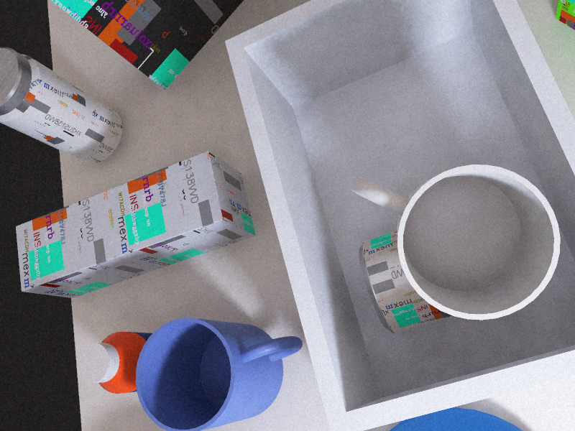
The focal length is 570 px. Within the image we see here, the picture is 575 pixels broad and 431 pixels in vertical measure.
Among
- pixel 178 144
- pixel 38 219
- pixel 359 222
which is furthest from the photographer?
pixel 178 144

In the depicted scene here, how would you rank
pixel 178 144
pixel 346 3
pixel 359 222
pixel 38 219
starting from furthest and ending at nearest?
pixel 178 144, pixel 38 219, pixel 359 222, pixel 346 3

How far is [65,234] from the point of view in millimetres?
517

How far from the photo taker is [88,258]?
502 mm

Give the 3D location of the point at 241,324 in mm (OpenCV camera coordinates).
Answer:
(-40, 94, 486)

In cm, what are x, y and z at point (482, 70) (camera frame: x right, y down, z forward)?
(16.8, -12.6, 48.8)

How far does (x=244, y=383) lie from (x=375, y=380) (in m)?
0.112

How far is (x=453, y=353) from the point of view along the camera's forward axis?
44.5 cm

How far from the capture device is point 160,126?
59.5 centimetres

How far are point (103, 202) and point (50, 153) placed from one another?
4.504ft

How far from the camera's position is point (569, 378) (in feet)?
1.369

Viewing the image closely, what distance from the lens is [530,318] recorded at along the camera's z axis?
432 millimetres

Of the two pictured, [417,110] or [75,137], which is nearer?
[417,110]

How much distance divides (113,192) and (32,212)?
1358mm

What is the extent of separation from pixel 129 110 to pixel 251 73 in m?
0.232

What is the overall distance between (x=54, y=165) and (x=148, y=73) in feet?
4.242

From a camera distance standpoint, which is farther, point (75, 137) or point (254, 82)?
point (75, 137)

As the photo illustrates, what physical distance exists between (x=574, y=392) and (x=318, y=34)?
0.331m

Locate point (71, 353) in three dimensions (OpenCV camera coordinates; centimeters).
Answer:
(-59.5, 37.9, 155.9)

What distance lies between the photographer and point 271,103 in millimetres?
459

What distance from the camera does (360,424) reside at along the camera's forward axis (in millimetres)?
345

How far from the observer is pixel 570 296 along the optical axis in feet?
1.399

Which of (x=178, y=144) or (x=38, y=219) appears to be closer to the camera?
(x=38, y=219)
